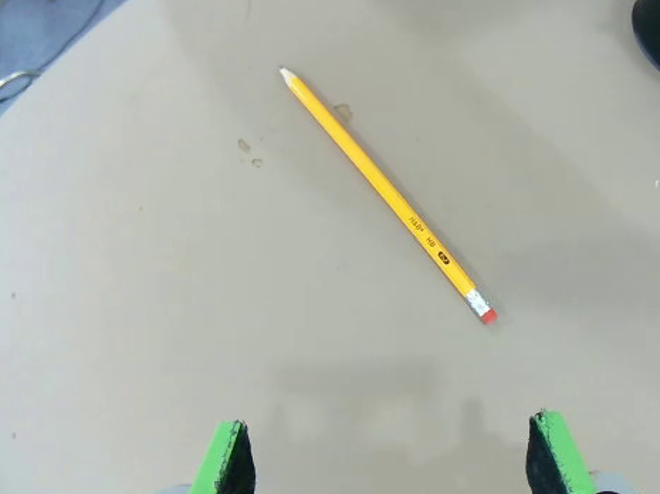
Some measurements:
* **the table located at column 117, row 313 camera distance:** 28.0cm
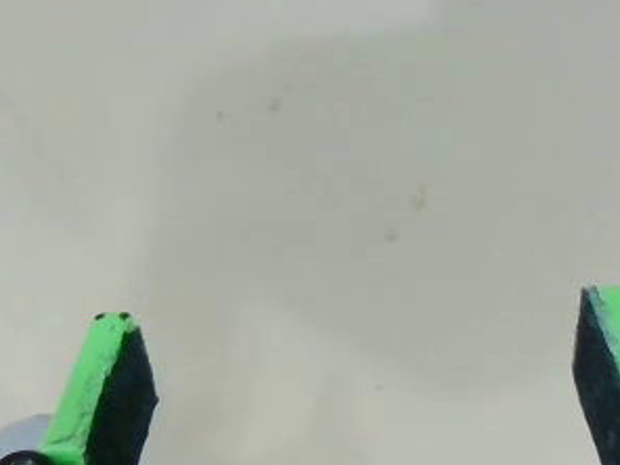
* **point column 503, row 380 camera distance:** 38.2cm
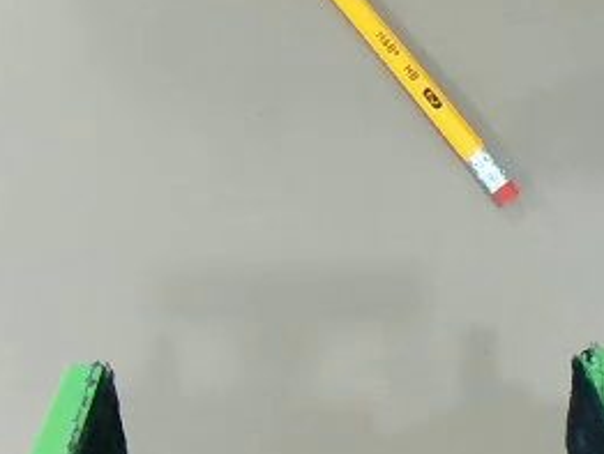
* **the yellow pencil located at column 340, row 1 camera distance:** 24.6cm
